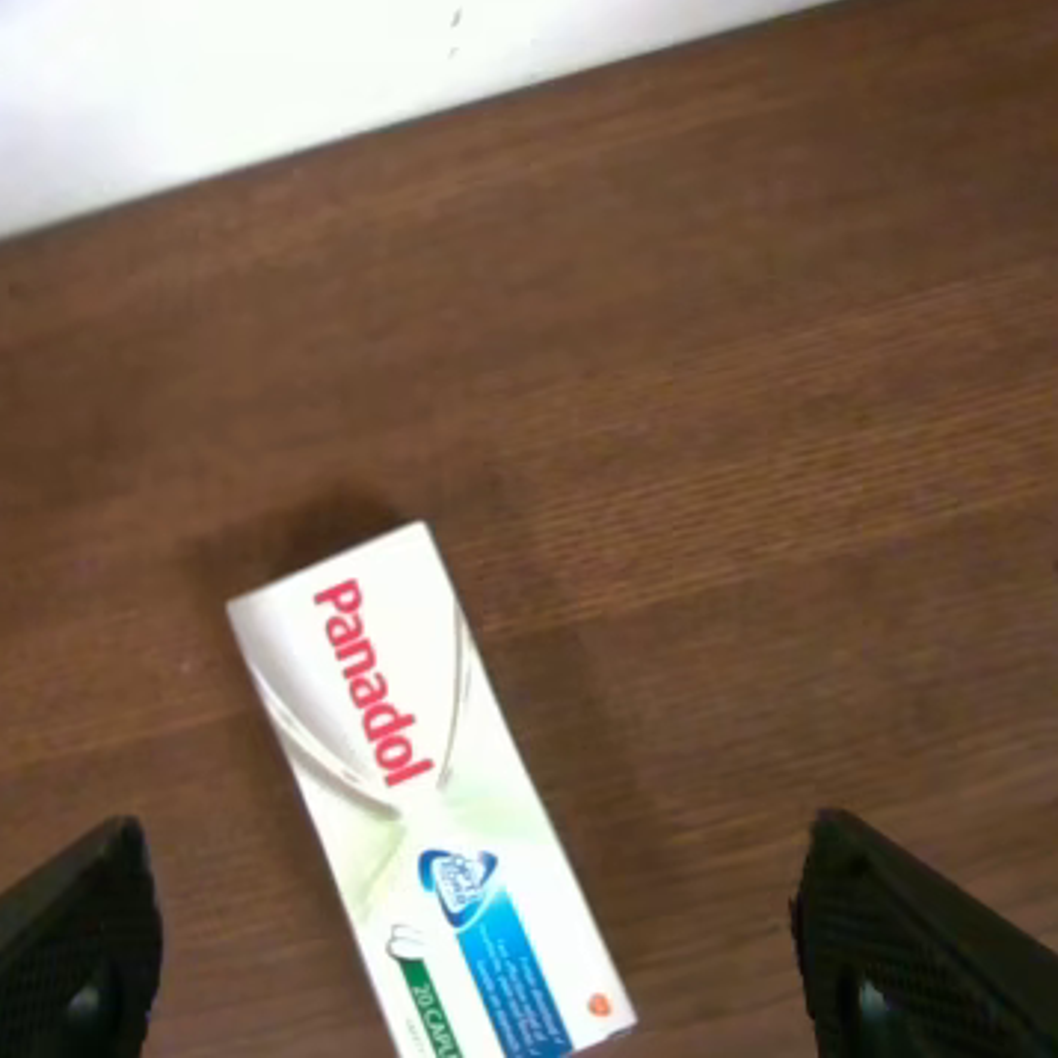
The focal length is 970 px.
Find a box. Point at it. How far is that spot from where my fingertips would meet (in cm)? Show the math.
Where the fingertips would meet: pixel (477, 867), depth ≈ 9.5 cm
Box: pixel (460, 893), depth ≈ 21.3 cm
Forward = object depth - fingertip depth = 21.3 - 9.5 = 11.8 cm
Right of the fingertips ≈ -0.5 cm
Down from the fingertips ≈ 4.7 cm
Total distance = √(forward² + right² + down²) = √(11.8² + (-0.5)² + 4.7²) = 12.7 cm
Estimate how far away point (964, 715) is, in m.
0.236
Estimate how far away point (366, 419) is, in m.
0.267
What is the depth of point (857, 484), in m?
0.248
